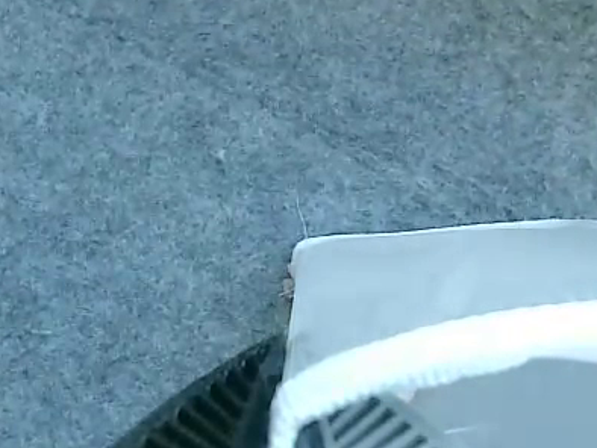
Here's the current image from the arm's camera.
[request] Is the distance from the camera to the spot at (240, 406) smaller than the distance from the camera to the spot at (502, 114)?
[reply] Yes.
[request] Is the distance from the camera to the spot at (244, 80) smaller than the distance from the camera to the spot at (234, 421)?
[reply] No.
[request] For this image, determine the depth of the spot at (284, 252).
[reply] 25.0cm.
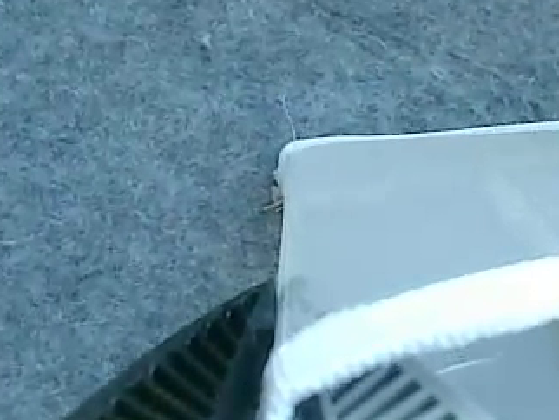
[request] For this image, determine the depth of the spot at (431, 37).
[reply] 26.3cm.
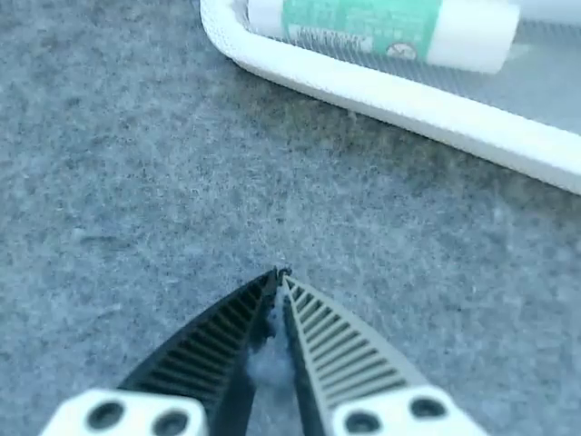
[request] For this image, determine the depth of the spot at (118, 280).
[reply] 15.6cm.
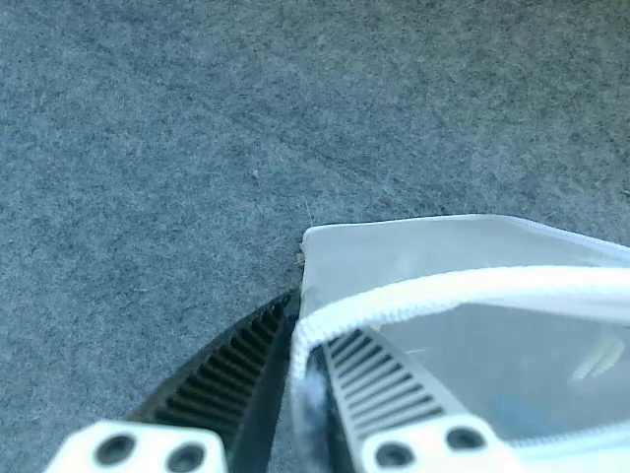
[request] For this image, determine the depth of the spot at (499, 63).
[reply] 26.7cm.
